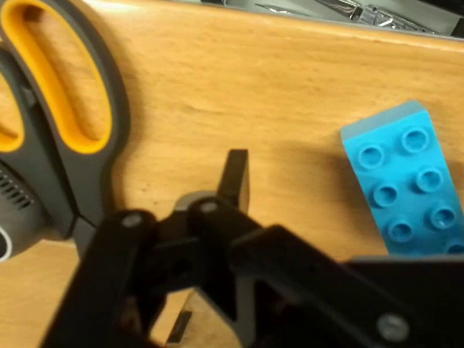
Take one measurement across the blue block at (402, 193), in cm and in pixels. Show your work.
True span ≈ 3.3 cm
Opposite edges: (370, 206), (449, 176)
Span in pixels = √((449 - 370)² + (206 - 176)²) = 85 px
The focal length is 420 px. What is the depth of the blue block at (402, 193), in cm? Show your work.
Depth = focal length · true span / span in pixels = 420 · 3.3 / 85 = 16.3 cm
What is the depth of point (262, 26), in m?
0.16
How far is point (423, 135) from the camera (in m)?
0.16
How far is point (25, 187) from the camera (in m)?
0.20
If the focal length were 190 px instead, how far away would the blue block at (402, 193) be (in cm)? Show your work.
Depth = focal length · true span / span in pixels = 190 · 3.3 / 85 = 7.4 cm
